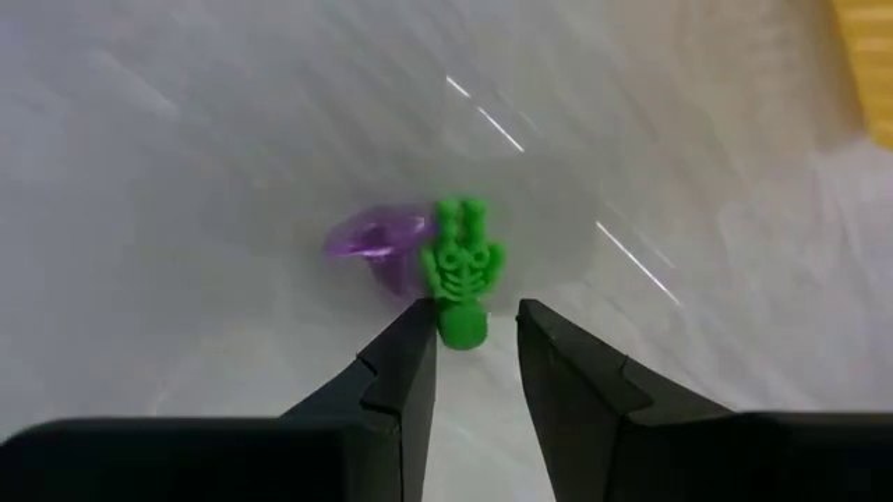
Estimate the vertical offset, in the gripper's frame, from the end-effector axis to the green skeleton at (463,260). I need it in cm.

Nudge it 1.9 cm up.

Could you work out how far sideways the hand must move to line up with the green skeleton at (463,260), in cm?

That's 0.6 cm to the left.

